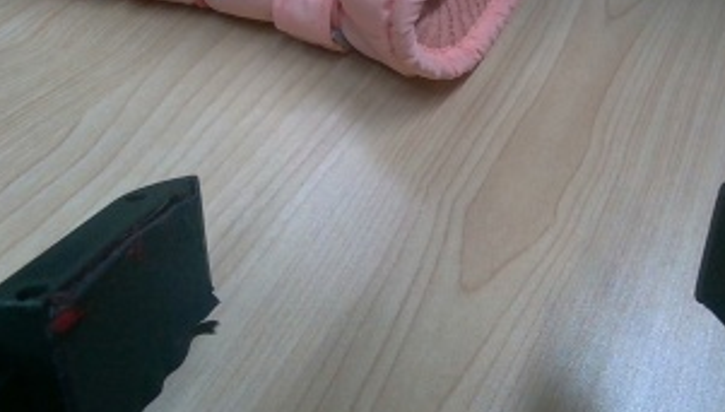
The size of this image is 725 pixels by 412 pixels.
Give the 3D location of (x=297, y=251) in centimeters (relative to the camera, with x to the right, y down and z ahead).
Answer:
(-1.7, 1.2, 14.0)

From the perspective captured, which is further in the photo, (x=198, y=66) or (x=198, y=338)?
(x=198, y=66)

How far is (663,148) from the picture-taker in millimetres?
153

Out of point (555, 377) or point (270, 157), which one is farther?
point (270, 157)

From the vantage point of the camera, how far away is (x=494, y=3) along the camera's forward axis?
17.8cm

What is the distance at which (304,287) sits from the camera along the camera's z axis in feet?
0.440

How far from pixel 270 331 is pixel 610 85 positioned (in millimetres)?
133

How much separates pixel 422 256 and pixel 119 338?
8.1cm

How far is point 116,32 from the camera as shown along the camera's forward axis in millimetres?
195

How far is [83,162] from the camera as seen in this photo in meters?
0.161

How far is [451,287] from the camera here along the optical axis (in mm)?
132

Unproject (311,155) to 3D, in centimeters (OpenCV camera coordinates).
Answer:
(-1.5, -1.5, 15.8)

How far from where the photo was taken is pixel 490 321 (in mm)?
126

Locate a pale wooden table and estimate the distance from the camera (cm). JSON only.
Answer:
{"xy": [569, 169], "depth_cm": 15.0}

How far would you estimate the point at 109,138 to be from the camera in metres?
0.165

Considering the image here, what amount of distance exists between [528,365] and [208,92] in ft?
0.421

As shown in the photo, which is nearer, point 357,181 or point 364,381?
point 364,381
